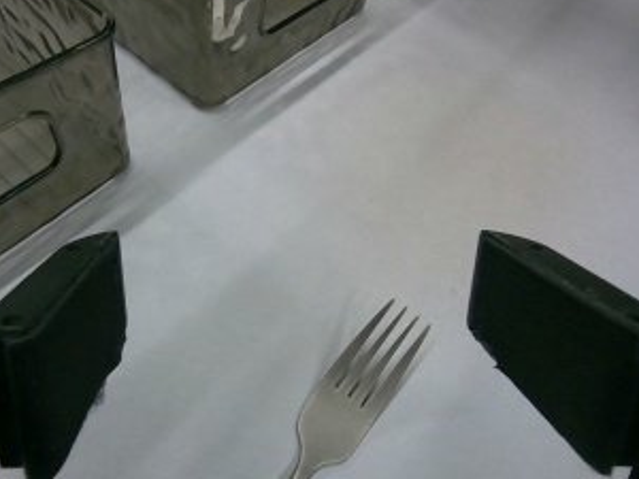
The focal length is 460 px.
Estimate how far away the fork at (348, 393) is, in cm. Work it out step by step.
True size ≈ 2.4 cm
Edges: (324, 375), (377, 414)
Size in pixels = √((377 - 324)² + (414 - 375)²) = 66 px
Depth = focal length × true size / size in pixels = 460 × 2.4 / 66 = 16.7 cm
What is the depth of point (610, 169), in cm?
25.8
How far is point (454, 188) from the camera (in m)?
0.237
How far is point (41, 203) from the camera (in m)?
0.184
